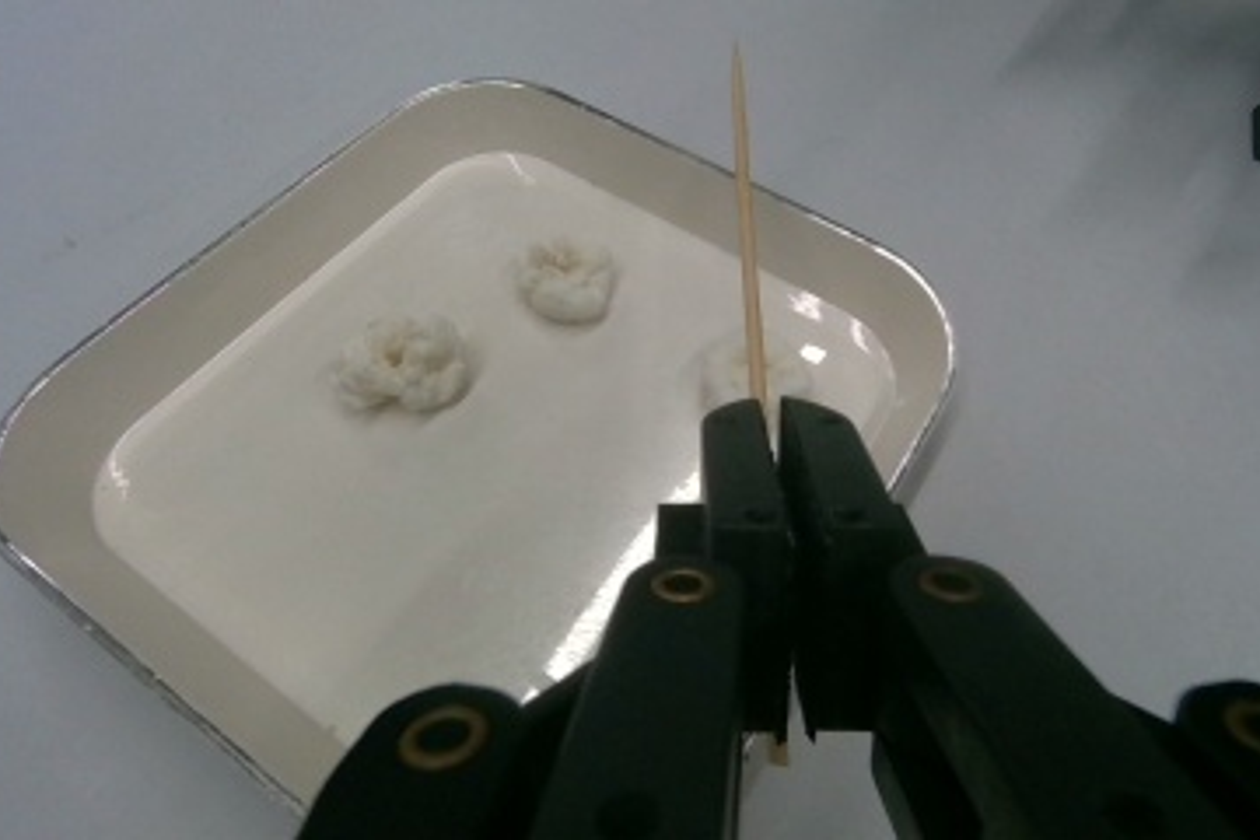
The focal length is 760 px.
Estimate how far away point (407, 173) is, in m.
0.195
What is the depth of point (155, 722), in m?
0.135
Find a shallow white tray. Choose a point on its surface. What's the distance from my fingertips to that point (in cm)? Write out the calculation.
Where the fingertips would meet: pixel (754, 470), depth ≈ 11.4 cm
Shallow white tray: pixel (316, 558), depth ≈ 14.9 cm
Ahead = object depth - fingertip depth = 14.9 - 11.4 = 3.5 cm
Right of the fingertips ≈ -8.3 cm
Down from the fingertips ≈ 2.0 cm
Total distance = √(ahead² + right² + down²) = √(3.5² + (-8.3)² + 2.0²) = 9.2 cm
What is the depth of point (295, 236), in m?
0.178
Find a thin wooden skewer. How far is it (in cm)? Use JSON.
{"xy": [736, 78], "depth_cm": 22.4}
